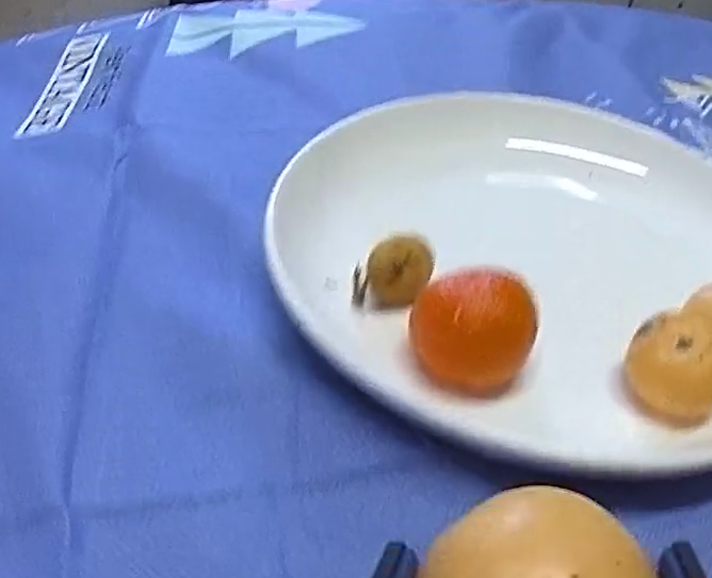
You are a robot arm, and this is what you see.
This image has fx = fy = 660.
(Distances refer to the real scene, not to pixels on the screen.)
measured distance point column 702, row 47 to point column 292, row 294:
53.4cm
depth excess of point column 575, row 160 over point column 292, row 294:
12.7cm
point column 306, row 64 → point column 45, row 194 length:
21.0cm
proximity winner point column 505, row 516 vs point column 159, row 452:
point column 505, row 516
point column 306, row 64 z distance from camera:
45.8cm
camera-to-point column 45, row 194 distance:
33.5cm
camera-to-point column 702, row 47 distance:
54.9cm
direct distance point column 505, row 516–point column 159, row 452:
15.0cm
